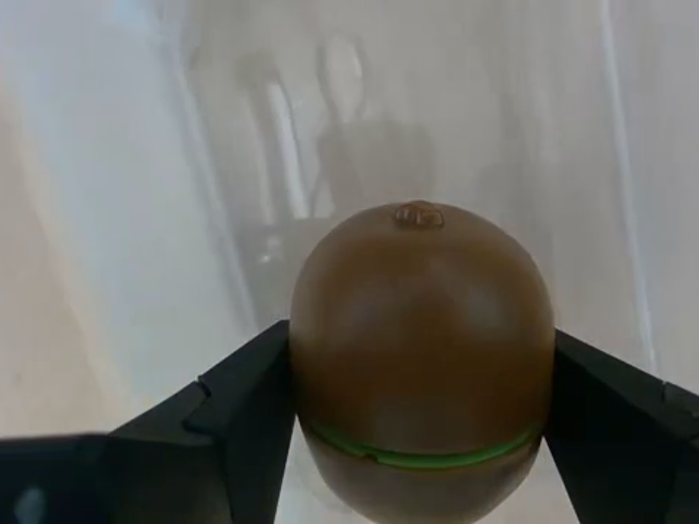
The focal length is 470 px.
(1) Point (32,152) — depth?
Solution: 14.2 cm
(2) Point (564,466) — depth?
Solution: 8.6 cm
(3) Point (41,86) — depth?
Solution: 13.9 cm
